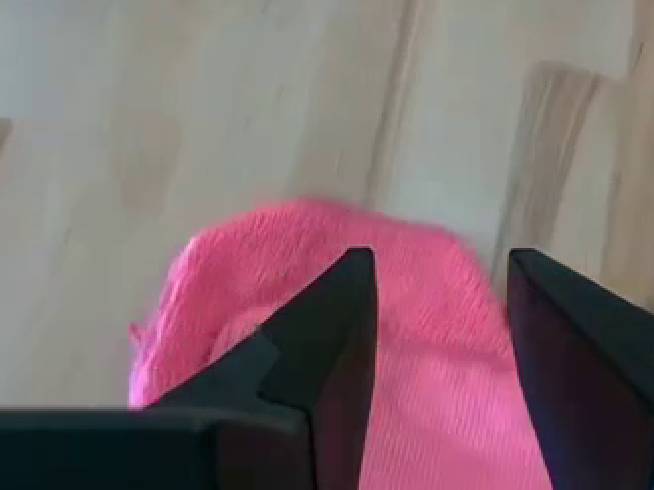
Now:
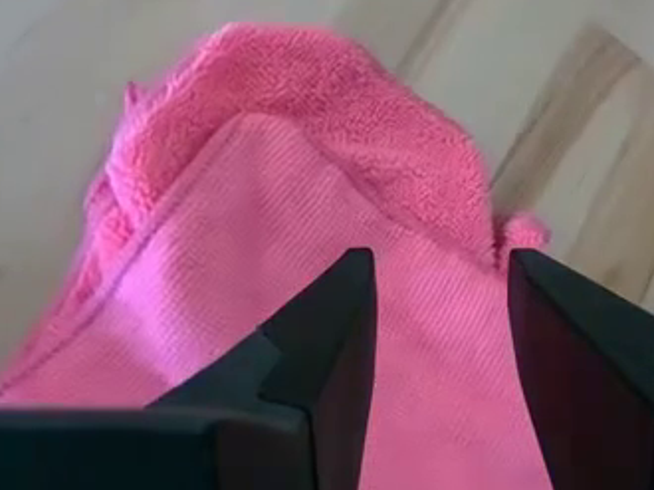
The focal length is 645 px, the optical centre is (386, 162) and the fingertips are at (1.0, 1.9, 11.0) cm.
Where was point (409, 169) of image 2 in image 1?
[405, 296]
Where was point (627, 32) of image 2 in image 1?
[578, 56]
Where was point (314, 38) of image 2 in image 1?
[272, 216]
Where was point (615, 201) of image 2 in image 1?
[627, 232]
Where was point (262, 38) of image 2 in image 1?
[226, 238]
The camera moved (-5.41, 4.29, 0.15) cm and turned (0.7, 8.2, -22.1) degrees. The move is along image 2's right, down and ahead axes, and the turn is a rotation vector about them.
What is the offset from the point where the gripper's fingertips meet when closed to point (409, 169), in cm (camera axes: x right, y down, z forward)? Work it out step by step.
Same point in image 1: (405, 296)
Lens distortion: small
With the camera's turn undone = (405, 296) rotated by (-0.7, -8.2, 22.1) degrees = (260, 285)
Disparity in x = 260 - 409 = -149 px
Pixels from centre = 260 - 386 = -126 px
Depth = (focal length * move right - pixels from centre * move ahead) / disparity = (645 * (-5.41) - (-126) * 0.15) / (-149) = (-3489.45 - (-18.9)) / (-149) = -3470.55 / (-149) = 23.3 cm
Right of the camera = (x - centre x) * depth / focal length = (409 - 386) * 23.3 / 645 = 0.8 cm
Down from the camera = (y - centre y) * depth / focal length = (169 - 162) * 23.3 / 645 = 0.3 cm
Offset = (right, down, depth) - fingertips = (0.8, 0.3, 23.3) - (1.0, 1.9, 11.0) = (-0.2, -1.6, 12.3) cm
Between the fingers? no
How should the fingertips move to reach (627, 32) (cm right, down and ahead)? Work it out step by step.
Same point in image 1: (578, 56)
Lens distortion: small
With the camera's turn undone = (578, 56) rotated by (-0.7, -8.2, 22.1) degrees = (506, 127)
Disparity in x = 506 - 627 = -121 px
Pixels from centre = 506 - 386 = 120 px
Depth = (focal length * move right - pixels from centre * move ahead) / disparity = (645 * (-5.41) - 120 * 0.15) / (-121) = (-3489.45 - 18) / (-121) = -3507.45 / (-121) = 29.0 cm
Right of the camera = (x - centre x) * depth / focal length = (627 - 386) * 29.0 / 645 = 10.8 cm
Down from the camera = (y - centre y) * depth / focal length = (32 - 162) * 29.0 / 645 = -5.8 cm
Offset = (right, down, depth) - fingertips = (10.8, -5.8, 29.0) - (1.0, 1.9, 11.0) = (9.8, -7.7, 18.0) cm
Between the fingers? no
